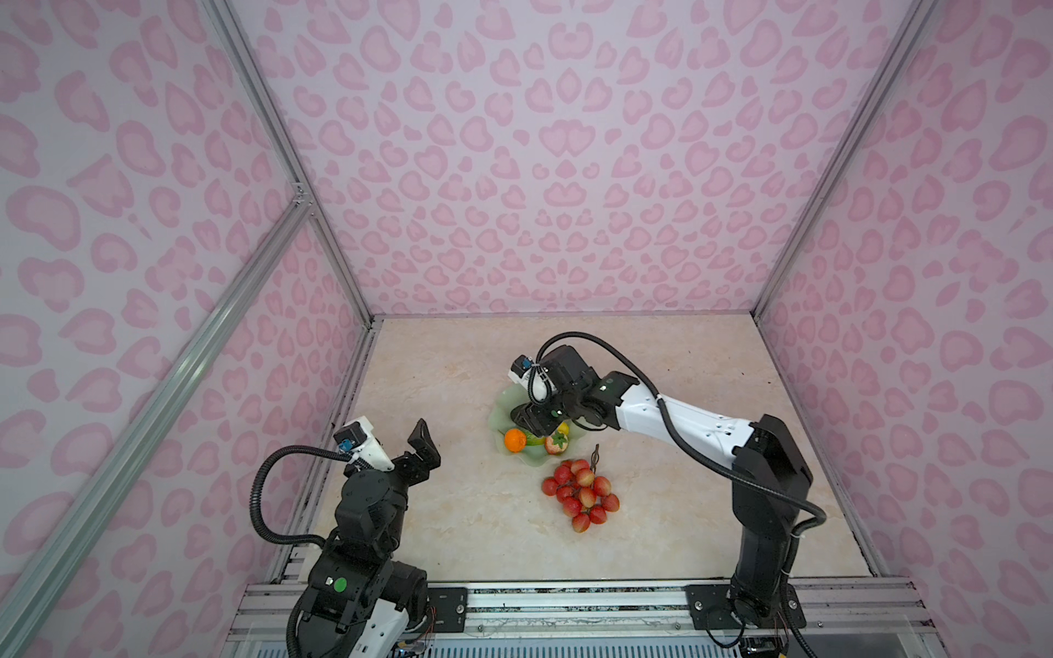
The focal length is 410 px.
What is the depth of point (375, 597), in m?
0.511
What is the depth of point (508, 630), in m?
0.728
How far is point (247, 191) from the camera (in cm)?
79.5
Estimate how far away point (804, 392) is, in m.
1.087
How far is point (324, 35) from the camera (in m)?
0.746
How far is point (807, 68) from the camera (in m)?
0.790
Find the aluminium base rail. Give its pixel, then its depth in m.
(859, 617), 0.741 m
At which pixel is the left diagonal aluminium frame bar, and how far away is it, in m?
(299, 208), 0.904 m
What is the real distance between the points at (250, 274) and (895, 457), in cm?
129.2
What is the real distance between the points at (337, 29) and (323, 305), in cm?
59.5
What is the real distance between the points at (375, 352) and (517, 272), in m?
0.460
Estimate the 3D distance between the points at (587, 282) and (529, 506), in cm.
63.0
